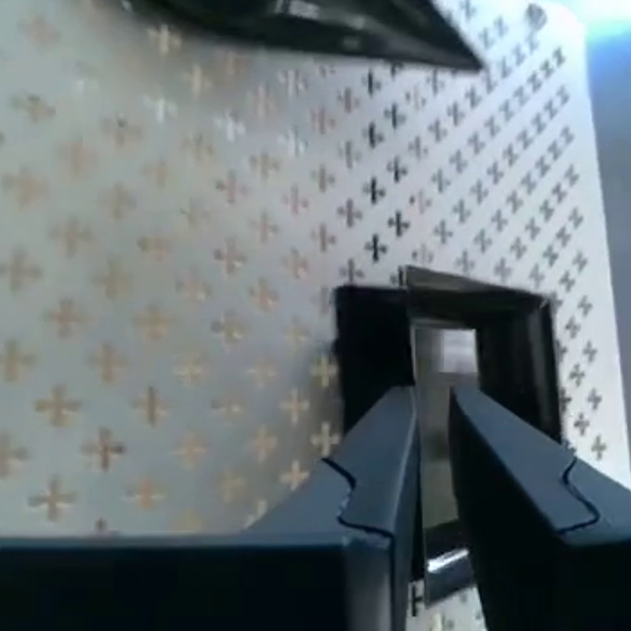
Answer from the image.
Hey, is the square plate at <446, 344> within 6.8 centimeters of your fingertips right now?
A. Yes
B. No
A. Yes
